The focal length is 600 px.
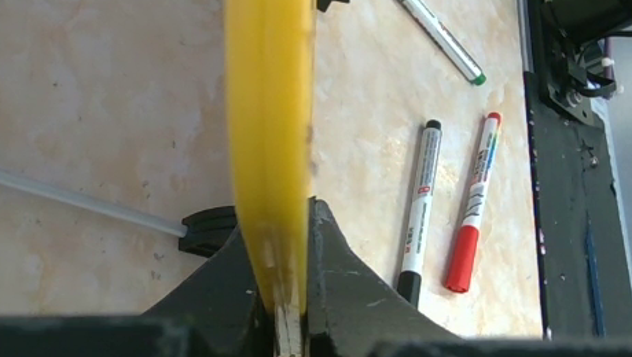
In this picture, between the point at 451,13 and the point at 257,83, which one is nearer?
the point at 257,83

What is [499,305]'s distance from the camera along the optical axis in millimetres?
362

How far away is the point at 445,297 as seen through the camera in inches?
13.05

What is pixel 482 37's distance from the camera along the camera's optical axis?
44.6 centimetres

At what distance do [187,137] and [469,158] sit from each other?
8.16 inches

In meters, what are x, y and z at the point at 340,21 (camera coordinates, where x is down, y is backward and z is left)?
(-0.090, -0.337, -0.013)

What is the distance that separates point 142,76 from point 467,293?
218mm

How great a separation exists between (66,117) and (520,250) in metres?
0.297

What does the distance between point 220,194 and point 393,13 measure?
0.193m

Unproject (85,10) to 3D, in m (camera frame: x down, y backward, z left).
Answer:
(-0.067, -0.229, 0.092)

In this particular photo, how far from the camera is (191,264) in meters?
0.232

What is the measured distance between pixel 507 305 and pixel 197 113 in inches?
8.96

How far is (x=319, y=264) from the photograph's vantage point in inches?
4.20

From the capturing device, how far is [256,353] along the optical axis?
85 millimetres

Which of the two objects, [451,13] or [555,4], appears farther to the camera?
[555,4]

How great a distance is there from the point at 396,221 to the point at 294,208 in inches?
9.99

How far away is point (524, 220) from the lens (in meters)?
0.409

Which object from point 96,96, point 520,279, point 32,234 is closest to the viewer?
point 32,234

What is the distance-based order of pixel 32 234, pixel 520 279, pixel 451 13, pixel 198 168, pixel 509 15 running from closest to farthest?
pixel 32 234 < pixel 198 168 < pixel 520 279 < pixel 451 13 < pixel 509 15

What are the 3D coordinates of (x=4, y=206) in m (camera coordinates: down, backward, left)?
(0.009, -0.191, 0.103)

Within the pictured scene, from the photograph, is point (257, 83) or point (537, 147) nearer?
point (257, 83)

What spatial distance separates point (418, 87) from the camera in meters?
0.372

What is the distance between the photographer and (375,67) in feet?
1.142
